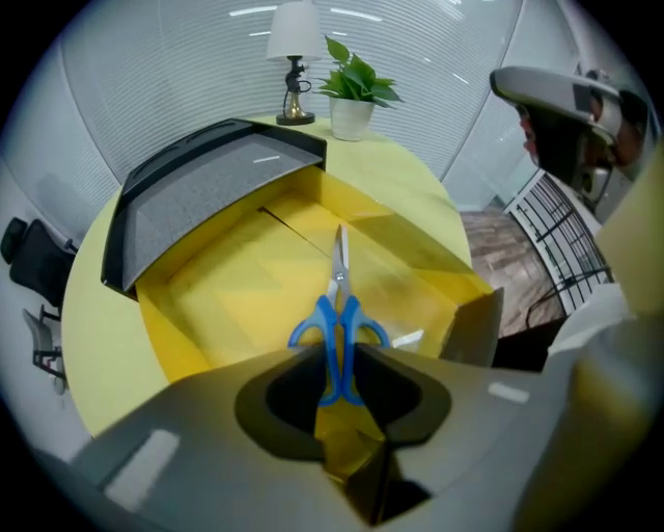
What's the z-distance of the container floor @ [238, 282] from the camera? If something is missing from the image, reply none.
12.4 centimeters
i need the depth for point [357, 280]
13.8 centimeters
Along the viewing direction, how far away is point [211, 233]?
13.2 centimeters
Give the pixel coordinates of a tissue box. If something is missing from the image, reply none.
none
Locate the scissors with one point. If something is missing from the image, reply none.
[338, 302]
